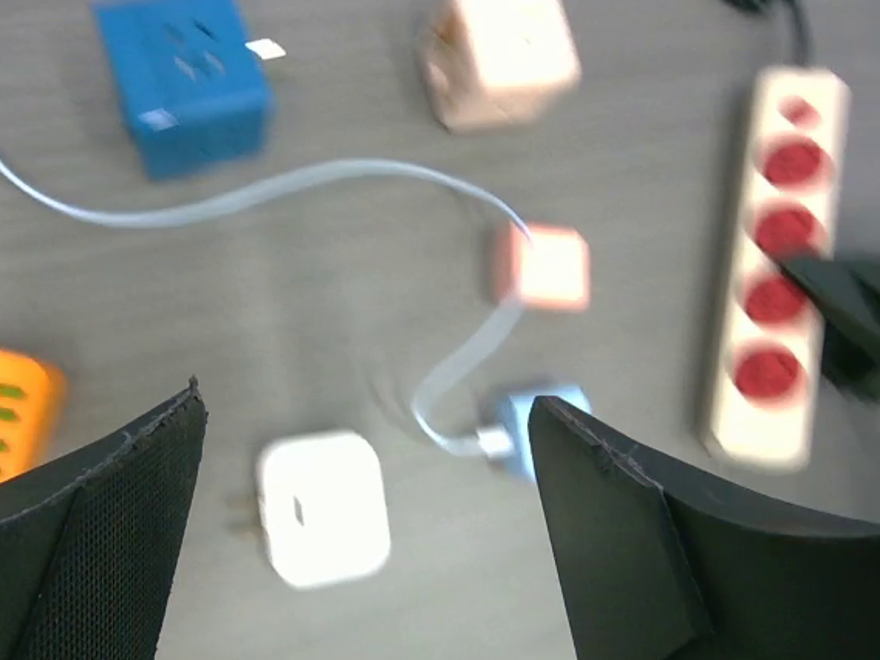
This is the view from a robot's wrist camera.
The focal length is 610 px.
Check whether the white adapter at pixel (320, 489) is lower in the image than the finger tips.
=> Yes.
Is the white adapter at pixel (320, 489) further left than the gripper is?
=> yes
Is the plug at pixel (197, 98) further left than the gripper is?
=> yes
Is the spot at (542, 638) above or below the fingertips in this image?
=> In the image, the spot at (542, 638) is below the fingertips.
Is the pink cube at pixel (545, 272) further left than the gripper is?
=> no
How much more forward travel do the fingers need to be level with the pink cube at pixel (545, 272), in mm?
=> I'd say 150 mm.
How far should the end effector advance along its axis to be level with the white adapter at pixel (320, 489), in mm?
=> About 47 mm.
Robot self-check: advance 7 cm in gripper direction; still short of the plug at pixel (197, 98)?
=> yes
